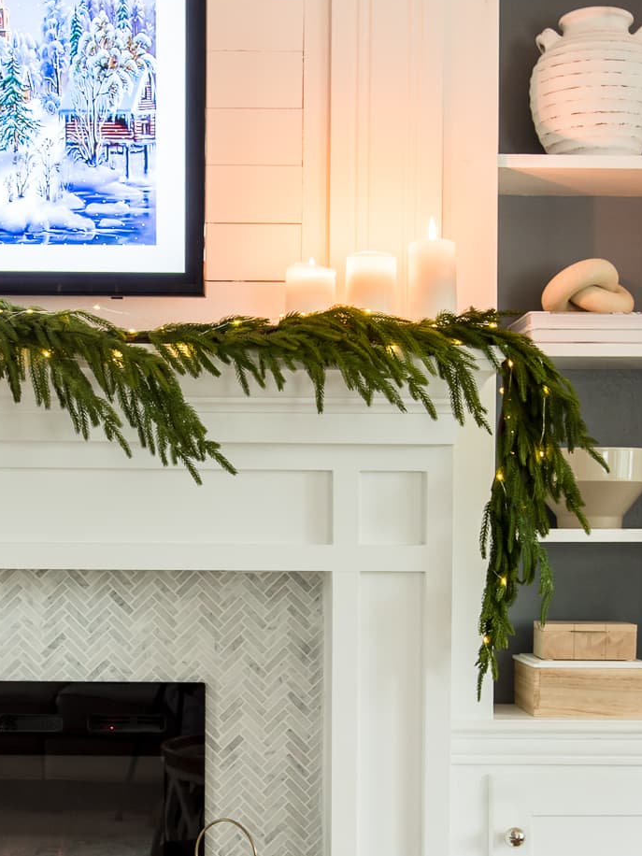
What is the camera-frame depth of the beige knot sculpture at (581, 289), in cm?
230.3
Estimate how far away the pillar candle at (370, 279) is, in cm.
209.2
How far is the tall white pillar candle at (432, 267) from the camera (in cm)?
210.5
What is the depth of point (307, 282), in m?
2.098
